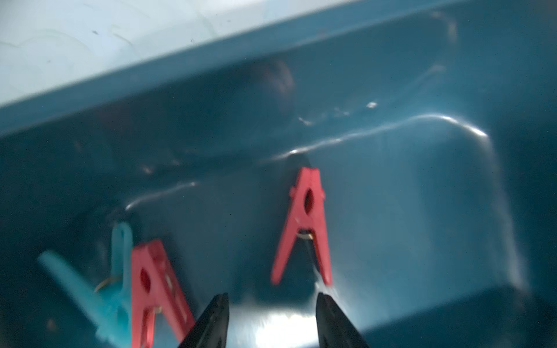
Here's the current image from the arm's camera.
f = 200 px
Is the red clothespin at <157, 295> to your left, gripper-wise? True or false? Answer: true
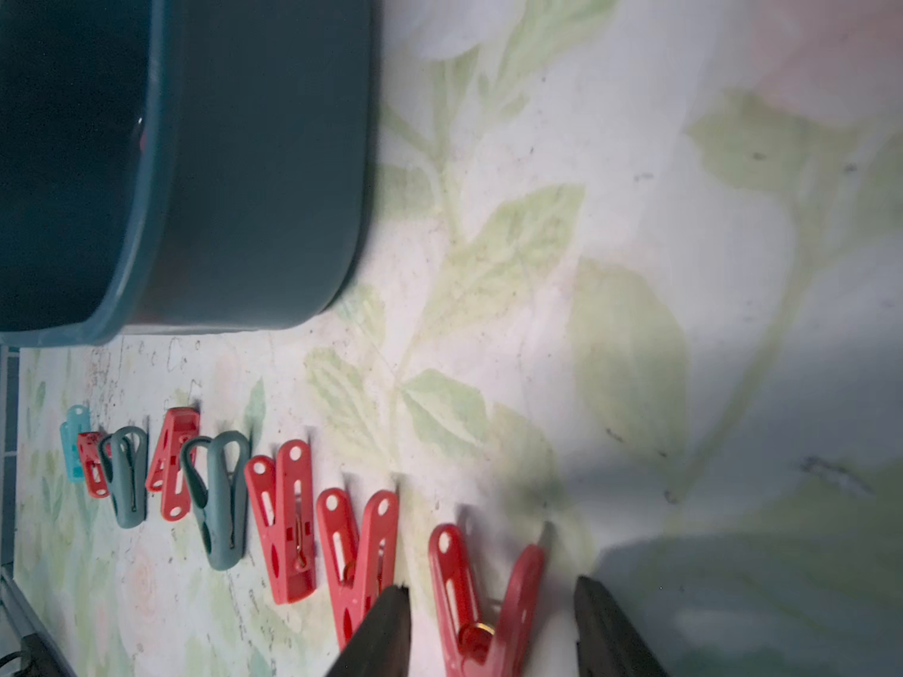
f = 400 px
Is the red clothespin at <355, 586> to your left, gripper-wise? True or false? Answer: true
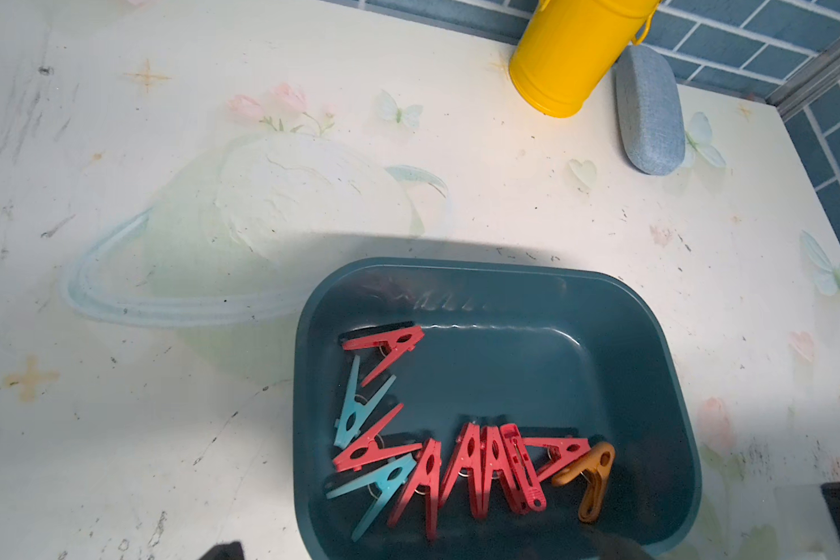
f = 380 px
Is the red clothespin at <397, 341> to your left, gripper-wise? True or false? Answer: true
